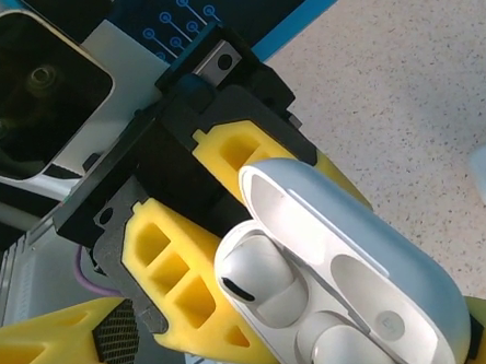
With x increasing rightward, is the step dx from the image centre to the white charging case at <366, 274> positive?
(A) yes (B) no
A
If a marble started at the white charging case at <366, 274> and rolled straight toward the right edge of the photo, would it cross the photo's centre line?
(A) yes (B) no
B
